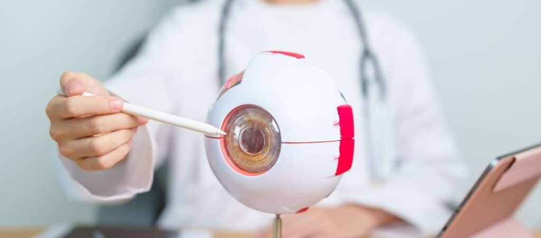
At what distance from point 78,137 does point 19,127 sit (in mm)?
351

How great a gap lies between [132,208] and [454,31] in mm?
790

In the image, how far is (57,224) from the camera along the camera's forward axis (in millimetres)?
696

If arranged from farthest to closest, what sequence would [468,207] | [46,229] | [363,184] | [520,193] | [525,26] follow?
[525,26], [363,184], [46,229], [520,193], [468,207]

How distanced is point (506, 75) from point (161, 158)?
0.77 meters

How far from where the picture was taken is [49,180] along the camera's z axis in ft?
2.68

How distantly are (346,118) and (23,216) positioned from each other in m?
0.57

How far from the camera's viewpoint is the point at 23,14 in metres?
0.70

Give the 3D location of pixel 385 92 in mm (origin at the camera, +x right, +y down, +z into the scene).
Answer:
(206, -48, 971)

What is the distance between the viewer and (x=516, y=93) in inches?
47.4

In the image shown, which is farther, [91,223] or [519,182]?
[91,223]

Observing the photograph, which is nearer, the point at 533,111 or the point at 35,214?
the point at 35,214

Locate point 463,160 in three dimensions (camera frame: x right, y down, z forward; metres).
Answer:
(0.44, 0.10, 1.25)

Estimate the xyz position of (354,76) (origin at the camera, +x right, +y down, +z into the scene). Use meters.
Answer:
(0.15, -0.07, 0.94)

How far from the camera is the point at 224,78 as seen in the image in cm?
92

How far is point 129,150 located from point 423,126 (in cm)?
64

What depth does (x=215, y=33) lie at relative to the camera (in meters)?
0.96

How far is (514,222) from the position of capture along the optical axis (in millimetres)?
547

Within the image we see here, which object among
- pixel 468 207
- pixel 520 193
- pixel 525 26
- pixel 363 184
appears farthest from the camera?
pixel 525 26

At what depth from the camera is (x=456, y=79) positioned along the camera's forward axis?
1.22 m

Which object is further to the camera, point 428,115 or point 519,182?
point 428,115

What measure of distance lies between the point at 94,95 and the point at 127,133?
4 centimetres

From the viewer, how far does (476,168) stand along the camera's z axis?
1.25 m
